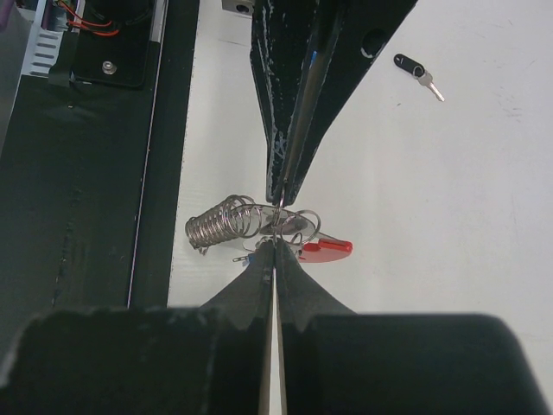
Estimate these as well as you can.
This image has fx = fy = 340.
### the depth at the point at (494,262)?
About 434 mm

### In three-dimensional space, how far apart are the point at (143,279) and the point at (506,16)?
About 670 mm

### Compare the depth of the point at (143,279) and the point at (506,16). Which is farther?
The point at (506,16)

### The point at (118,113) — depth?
About 349 mm

